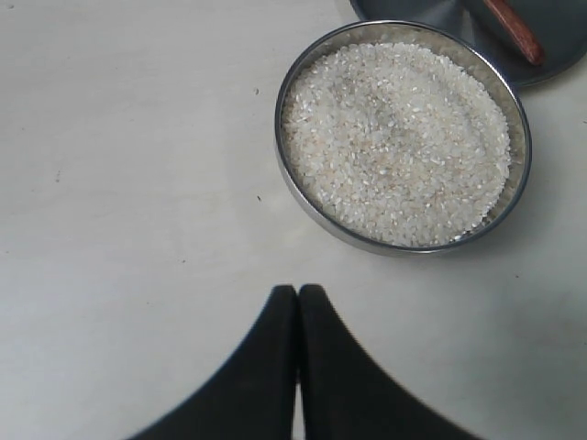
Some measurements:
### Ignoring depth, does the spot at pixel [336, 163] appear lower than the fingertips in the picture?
no

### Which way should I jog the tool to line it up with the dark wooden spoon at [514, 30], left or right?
right

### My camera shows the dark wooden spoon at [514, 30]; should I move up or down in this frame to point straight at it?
up

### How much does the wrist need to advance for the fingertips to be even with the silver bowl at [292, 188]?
11.7cm

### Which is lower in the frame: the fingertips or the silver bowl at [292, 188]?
the fingertips

